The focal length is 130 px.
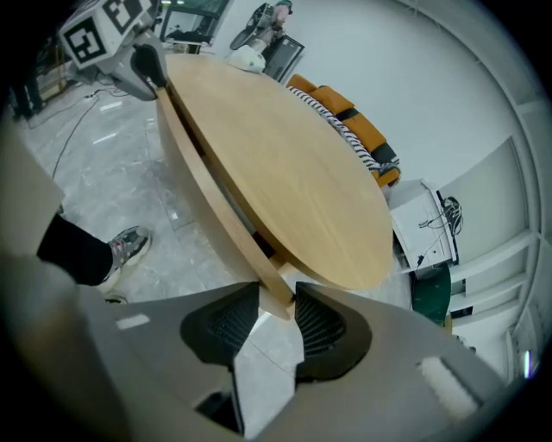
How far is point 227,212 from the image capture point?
102 mm

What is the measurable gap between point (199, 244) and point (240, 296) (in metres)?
0.465

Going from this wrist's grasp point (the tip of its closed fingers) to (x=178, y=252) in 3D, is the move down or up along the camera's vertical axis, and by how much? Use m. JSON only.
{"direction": "down", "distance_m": 0.068}

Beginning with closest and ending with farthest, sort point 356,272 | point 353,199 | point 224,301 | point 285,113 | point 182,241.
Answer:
point 224,301 → point 356,272 → point 353,199 → point 285,113 → point 182,241

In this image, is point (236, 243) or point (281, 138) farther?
point (281, 138)

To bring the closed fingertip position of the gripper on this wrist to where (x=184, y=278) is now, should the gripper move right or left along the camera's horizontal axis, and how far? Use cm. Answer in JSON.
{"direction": "left", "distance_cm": 31.9}

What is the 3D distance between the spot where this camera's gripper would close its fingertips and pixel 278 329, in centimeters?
52.2

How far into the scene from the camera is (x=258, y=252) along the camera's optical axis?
103 mm

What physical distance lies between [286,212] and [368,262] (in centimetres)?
12.9

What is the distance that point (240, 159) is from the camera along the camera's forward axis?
109mm

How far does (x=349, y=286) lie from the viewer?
0.120 meters

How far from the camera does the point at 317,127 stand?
30.1 cm

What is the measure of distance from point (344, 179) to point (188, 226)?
1.760 ft

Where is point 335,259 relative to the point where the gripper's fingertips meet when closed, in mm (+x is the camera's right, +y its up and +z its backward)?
(62, 15, -7)

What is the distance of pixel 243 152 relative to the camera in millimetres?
115

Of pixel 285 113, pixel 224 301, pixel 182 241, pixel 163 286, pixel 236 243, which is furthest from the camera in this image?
pixel 182 241

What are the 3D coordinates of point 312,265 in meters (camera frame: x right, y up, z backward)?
(0.028, -0.037, -0.099)

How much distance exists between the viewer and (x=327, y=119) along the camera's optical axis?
115.8 centimetres

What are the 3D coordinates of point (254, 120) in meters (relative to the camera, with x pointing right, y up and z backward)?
(-0.032, 0.138, -0.154)

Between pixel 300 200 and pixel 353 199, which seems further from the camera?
pixel 353 199

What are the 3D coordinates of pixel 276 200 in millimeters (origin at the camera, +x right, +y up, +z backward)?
(-1, 16, -108)

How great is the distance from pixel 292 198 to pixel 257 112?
0.165 m

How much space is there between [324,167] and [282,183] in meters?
0.108

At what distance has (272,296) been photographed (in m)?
0.102

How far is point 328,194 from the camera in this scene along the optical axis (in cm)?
15.5

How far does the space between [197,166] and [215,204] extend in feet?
0.136
